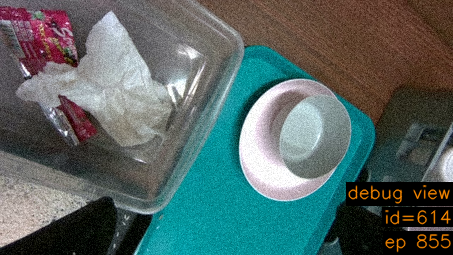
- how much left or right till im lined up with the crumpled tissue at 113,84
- left 12.0 centimeters
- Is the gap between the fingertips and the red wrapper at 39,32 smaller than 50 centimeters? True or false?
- true
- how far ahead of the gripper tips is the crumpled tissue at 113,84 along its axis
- about 16.7 centimeters
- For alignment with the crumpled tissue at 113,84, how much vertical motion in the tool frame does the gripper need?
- up 0.7 centimeters
